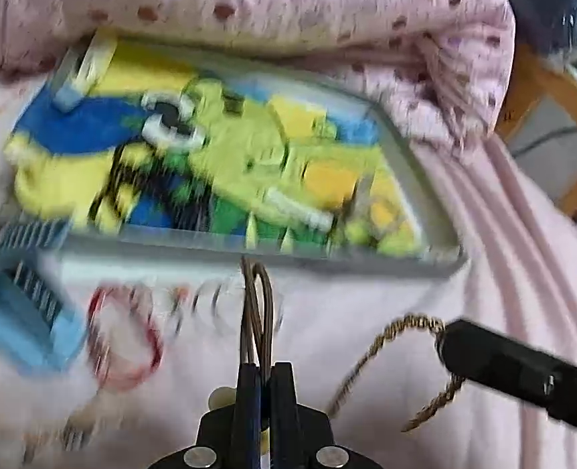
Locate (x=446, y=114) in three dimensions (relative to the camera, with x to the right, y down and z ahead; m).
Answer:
(0.220, -0.167, 0.524)

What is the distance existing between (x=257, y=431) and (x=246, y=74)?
1.318 ft

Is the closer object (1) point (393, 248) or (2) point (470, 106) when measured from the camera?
(1) point (393, 248)

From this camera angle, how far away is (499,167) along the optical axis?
0.56 meters

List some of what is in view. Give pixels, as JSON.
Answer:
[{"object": "twisted gold chain", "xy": [376, 346]}, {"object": "tray", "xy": [256, 250]}]

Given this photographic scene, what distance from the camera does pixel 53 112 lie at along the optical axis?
26.6cm

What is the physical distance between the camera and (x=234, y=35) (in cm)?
34.7

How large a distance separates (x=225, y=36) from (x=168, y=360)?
0.950ft

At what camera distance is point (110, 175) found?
274mm

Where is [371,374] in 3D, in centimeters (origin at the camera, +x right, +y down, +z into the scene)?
(5.5, 9.0, 25.3)

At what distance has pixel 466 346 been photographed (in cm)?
12.3

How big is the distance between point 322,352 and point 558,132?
1.875ft

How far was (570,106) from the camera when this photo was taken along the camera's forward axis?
0.52 m

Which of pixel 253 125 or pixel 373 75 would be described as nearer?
pixel 253 125

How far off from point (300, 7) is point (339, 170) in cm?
16.4

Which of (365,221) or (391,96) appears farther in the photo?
(391,96)

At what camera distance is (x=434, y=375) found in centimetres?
27.3

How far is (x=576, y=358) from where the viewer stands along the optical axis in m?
0.33
